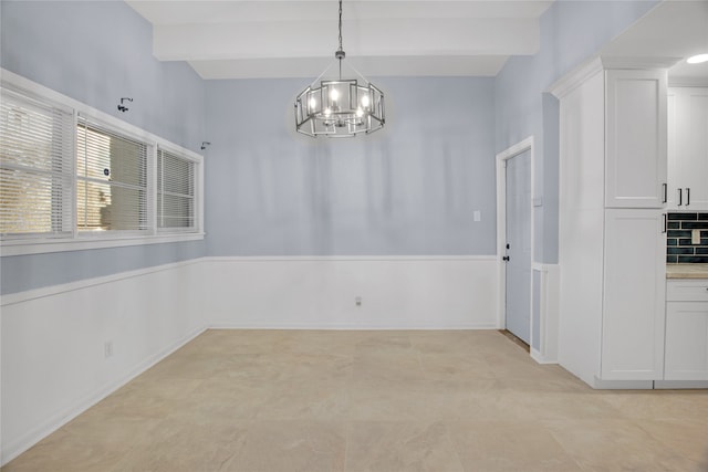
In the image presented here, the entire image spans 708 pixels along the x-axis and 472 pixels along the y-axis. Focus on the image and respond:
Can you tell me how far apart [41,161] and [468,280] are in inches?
171

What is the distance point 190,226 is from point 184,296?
909 mm

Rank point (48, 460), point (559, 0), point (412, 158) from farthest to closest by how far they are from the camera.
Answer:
point (412, 158)
point (559, 0)
point (48, 460)

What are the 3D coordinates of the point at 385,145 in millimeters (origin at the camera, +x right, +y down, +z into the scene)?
(399, -1147, 4844)

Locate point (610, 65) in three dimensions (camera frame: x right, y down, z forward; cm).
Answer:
(190, -126, 284)

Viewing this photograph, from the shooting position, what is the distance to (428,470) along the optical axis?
79.7 inches

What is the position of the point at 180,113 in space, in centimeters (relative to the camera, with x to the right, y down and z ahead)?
(-193, -137, 426)

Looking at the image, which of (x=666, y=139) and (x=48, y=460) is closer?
(x=48, y=460)

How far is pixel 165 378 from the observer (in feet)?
10.7

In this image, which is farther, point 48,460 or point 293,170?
point 293,170

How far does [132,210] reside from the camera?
346cm

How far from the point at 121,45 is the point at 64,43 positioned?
0.69 meters

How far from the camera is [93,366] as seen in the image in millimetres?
2803

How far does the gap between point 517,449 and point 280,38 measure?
3.80 meters

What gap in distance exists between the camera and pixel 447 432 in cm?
239

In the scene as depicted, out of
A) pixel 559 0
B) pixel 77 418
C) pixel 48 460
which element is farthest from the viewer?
pixel 559 0

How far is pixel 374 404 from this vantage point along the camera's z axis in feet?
9.13

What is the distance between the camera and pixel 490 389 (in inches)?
119

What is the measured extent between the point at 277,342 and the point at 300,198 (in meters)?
1.78

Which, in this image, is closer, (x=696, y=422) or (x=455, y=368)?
(x=696, y=422)

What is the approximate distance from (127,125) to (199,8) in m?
1.24

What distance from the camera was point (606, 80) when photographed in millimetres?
2863

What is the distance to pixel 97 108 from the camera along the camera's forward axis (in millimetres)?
2906
